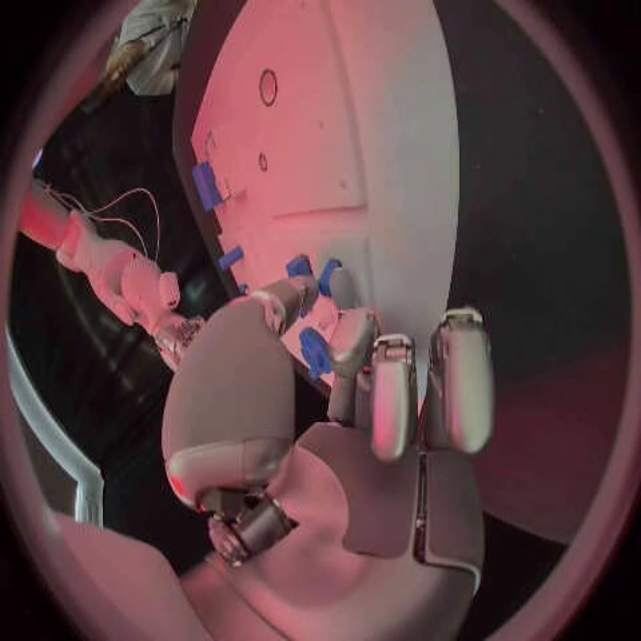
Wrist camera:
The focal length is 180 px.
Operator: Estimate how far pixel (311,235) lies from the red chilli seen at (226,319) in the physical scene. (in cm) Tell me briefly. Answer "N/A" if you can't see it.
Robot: N/A
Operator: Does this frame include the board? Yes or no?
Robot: Yes.
